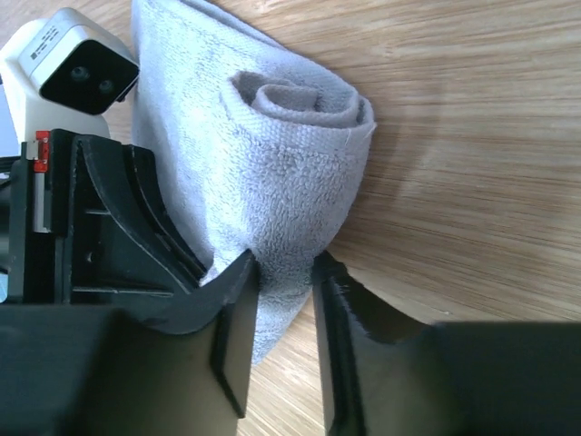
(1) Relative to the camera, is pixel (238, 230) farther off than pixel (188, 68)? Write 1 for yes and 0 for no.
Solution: 0
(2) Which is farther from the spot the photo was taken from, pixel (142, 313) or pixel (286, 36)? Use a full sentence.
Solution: Checking pixel (142, 313) against pixel (286, 36), the farther from the camera turns out to be pixel (142, 313).
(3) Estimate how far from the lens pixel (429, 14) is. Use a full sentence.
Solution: The depth of pixel (429, 14) is 10.4cm.
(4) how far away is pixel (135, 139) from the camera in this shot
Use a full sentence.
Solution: From the viewpoint of this photo, pixel (135, 139) is 22.5cm away.
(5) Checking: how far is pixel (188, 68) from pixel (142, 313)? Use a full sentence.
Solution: The direct distance between pixel (188, 68) and pixel (142, 313) works out to 12.1cm.
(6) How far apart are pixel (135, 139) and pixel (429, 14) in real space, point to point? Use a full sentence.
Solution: Measured in 3D, the distance from pixel (135, 139) to pixel (429, 14) is 18.6cm.
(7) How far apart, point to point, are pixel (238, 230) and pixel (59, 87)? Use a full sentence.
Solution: The segment joining pixel (238, 230) and pixel (59, 87) has a length of 13.0cm.
